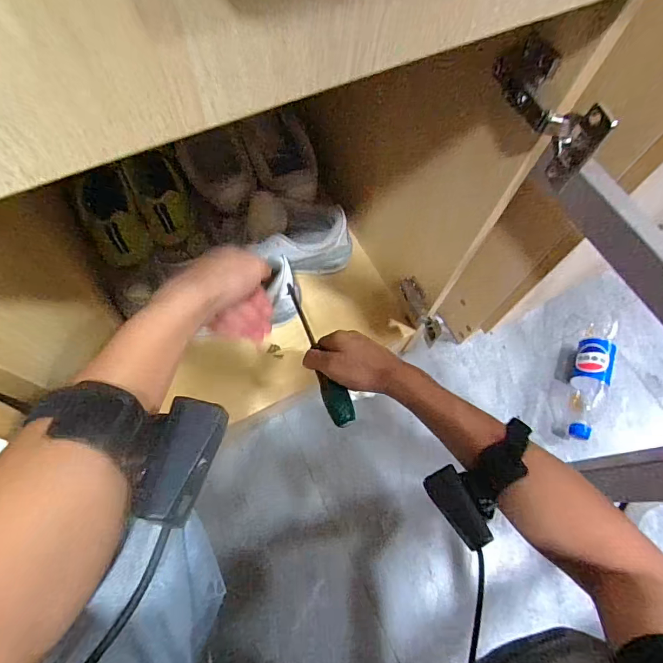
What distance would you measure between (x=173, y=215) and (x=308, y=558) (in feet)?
1.777

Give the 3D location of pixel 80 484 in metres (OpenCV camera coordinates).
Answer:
(-0.128, 0.078, 0.218)

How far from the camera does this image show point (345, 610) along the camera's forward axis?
600 mm

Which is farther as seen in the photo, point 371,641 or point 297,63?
point 371,641

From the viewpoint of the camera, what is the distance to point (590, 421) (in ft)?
2.295

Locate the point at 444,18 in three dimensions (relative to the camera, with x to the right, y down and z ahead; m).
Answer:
(0.043, -0.120, 0.164)

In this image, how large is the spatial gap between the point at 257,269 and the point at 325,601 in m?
0.499

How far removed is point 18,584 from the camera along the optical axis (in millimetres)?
188

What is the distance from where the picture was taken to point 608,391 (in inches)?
27.59

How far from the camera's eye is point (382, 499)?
0.665 m

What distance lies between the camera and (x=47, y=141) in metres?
0.129

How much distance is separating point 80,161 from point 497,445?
363 mm

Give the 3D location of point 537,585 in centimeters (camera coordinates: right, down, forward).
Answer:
(29.2, 36.0, 60.8)

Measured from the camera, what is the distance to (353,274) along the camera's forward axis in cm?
68.0

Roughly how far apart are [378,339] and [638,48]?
446 millimetres

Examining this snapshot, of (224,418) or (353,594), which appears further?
(353,594)

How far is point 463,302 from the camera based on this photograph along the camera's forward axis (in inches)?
27.04

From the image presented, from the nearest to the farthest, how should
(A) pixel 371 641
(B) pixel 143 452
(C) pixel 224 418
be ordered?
(B) pixel 143 452, (C) pixel 224 418, (A) pixel 371 641

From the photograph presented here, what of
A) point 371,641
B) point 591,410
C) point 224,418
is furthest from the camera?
point 591,410

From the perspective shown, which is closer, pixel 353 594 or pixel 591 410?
pixel 353 594

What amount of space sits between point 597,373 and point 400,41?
2.294 feet

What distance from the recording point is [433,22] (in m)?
0.163

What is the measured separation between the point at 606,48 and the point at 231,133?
0.460 m
